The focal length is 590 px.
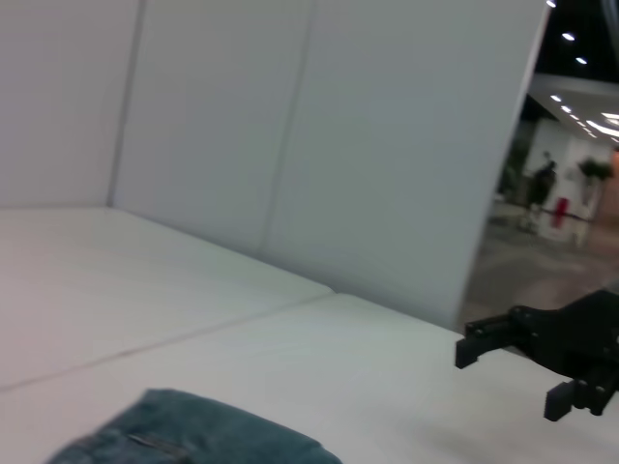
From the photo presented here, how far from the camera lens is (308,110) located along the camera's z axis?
1.074 metres

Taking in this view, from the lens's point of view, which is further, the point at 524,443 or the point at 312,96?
the point at 312,96

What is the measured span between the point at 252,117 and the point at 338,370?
1.958 feet

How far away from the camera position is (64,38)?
3.584 feet

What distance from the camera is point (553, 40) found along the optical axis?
4357 millimetres

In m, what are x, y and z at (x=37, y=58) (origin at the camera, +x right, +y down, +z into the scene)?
(-0.475, -0.317, 1.064)

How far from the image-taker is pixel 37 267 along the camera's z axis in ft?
2.752

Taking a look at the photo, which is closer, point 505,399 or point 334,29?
point 505,399

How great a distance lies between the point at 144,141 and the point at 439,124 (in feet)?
2.072

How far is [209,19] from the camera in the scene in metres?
1.152

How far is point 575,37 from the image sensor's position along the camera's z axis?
4.301 metres

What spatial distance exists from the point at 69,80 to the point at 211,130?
0.279 m

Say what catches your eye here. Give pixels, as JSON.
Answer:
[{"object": "shorts", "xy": [194, 431]}]

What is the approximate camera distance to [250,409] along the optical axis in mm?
565

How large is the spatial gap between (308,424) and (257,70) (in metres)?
0.749

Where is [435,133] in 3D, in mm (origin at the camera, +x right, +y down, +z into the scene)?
(217, -166, 967)

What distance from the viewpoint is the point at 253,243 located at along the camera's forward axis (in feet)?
3.803
